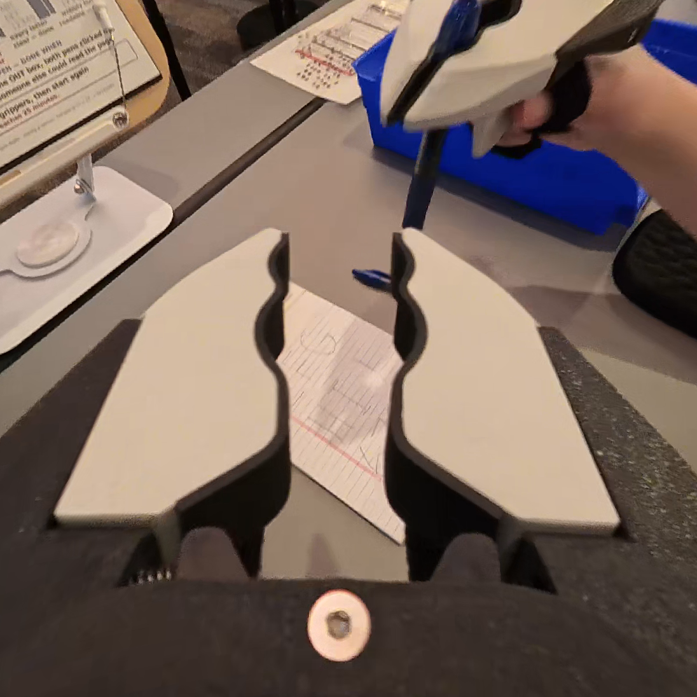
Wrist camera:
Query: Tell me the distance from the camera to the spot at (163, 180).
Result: ~56.6 cm
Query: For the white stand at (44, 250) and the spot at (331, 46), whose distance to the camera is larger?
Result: The spot at (331, 46)
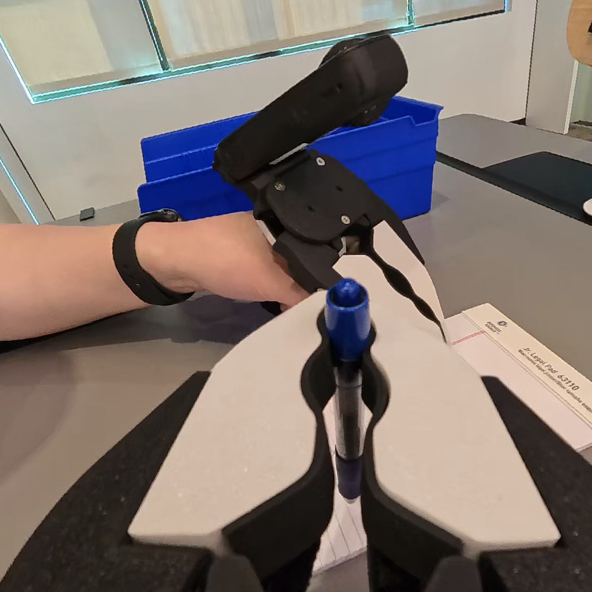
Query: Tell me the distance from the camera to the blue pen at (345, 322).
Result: ~9.9 cm
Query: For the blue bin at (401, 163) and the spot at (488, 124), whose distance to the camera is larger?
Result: The spot at (488, 124)
